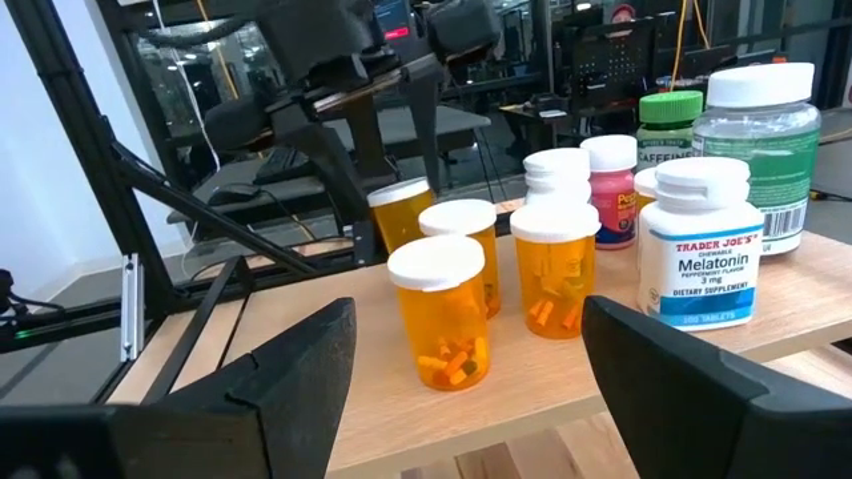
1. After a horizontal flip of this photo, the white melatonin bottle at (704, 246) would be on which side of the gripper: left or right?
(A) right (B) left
(B) left
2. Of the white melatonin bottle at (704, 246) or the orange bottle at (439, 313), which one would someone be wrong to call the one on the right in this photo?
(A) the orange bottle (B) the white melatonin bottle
(A) the orange bottle
